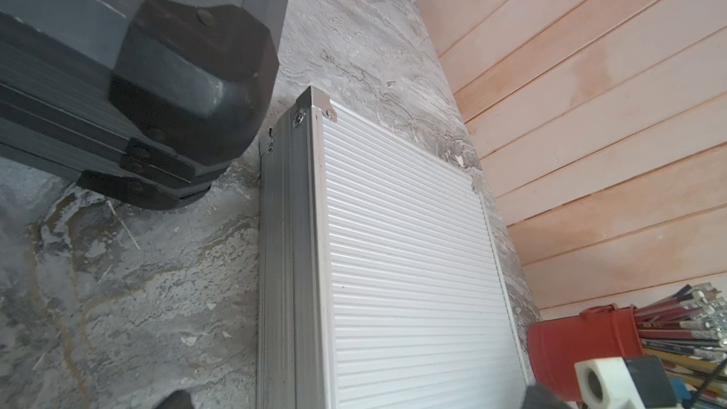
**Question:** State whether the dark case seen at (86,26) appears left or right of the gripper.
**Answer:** left

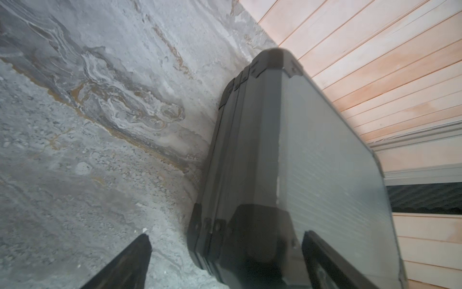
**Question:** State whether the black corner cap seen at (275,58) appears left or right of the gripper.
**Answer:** right

